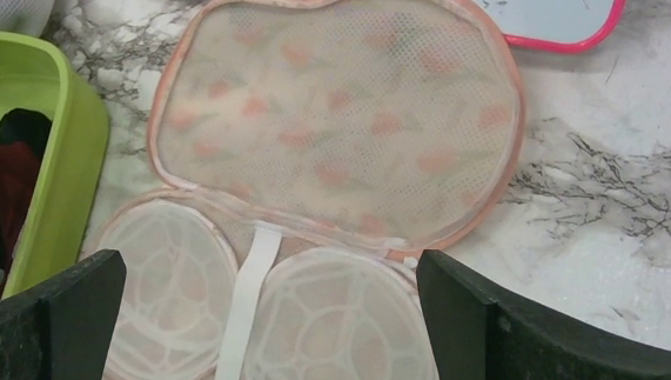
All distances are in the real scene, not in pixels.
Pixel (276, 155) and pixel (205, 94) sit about 10 centimeters from each other.
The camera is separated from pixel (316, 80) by 40 centimeters.
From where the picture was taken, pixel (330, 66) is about 39 centimeters away.
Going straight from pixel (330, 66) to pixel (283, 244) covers 14 centimeters.
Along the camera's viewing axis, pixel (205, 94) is 45 centimeters out.
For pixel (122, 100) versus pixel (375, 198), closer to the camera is pixel (375, 198).
